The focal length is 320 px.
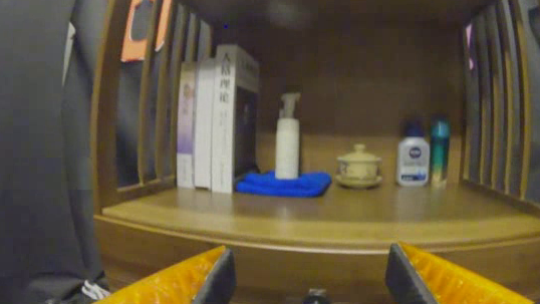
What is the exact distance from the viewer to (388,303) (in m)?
0.263

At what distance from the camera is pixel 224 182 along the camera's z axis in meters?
0.564

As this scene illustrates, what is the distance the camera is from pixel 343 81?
0.686 m

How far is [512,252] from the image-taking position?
234mm

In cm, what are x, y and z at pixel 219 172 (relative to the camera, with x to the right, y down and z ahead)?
(-9.0, 4.1, 56.7)

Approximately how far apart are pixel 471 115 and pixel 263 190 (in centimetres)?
45.2

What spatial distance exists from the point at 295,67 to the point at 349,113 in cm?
17.2

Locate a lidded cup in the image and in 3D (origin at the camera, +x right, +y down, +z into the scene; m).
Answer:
(358,165), at (0.161, 0.029, 0.574)

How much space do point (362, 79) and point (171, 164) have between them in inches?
17.78

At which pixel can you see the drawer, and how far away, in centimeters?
(262, 298), 29.5 centimeters

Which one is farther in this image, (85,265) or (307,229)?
(85,265)

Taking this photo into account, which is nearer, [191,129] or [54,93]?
[191,129]

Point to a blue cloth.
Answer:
(283, 184)

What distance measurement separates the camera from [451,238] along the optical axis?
26.4 cm

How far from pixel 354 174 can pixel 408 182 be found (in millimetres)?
116

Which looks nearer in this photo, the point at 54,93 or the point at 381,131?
the point at 381,131

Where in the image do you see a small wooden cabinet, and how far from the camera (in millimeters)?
(332, 278), 277 millimeters

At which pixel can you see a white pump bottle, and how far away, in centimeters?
[287, 137], 61.9 centimeters

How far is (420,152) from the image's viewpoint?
0.583 meters

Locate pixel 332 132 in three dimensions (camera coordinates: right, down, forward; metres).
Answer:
(0.137, -0.047, 0.702)

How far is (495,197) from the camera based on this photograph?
1.346 ft

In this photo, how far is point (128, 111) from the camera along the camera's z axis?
126.4 cm
